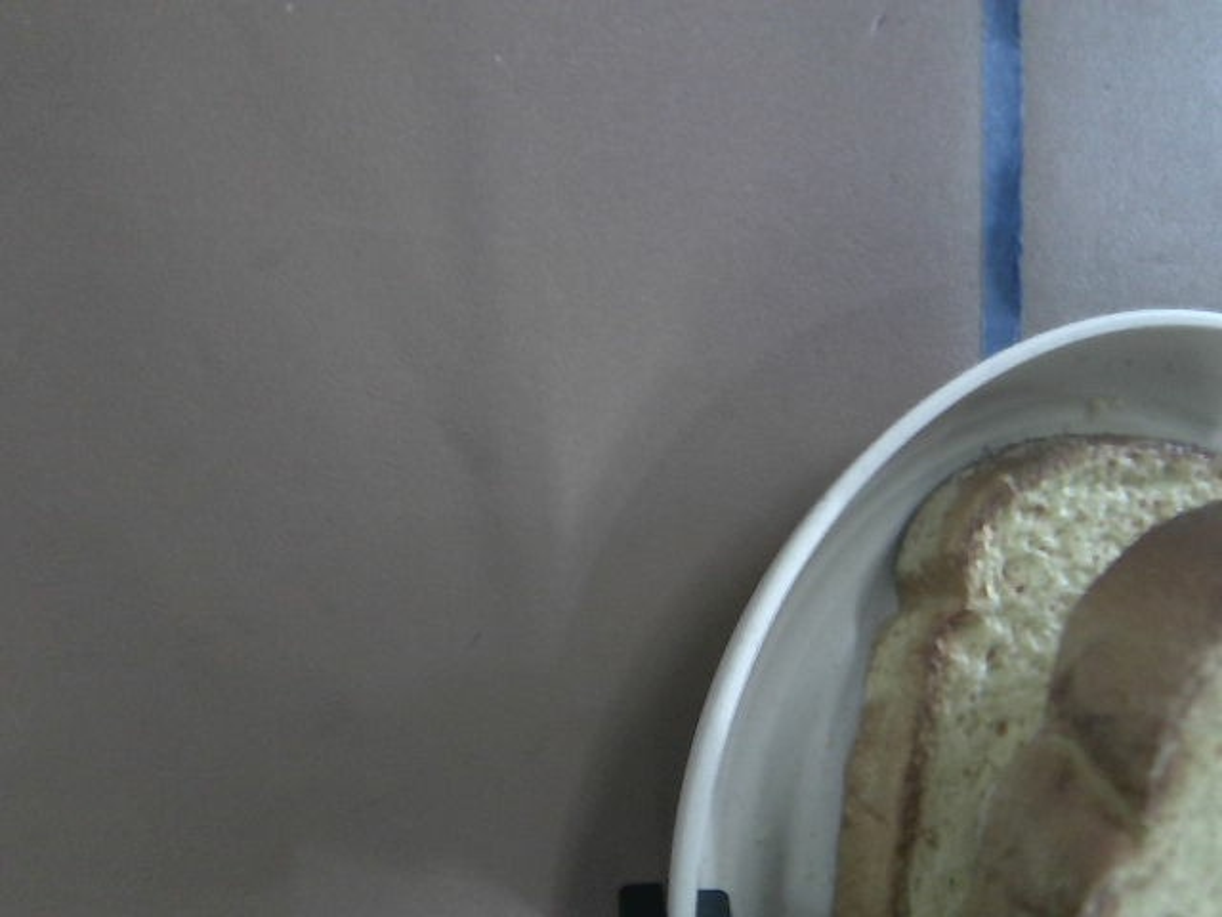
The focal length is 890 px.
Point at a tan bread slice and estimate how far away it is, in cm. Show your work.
Position in the image: (1012, 539)
Endpoints: (838, 871), (1111, 438)
Size in pixels = sqrt((1111 - 838)**2 + (871 - 438)**2) = 512 px
Real size ~ 9.0 cm
Depth = focal length * real size / size in pixels = 890 * 9.0 / 512 = 15.6 cm
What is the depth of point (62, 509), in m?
0.134
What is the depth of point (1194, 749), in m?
0.111
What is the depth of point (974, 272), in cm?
17.9
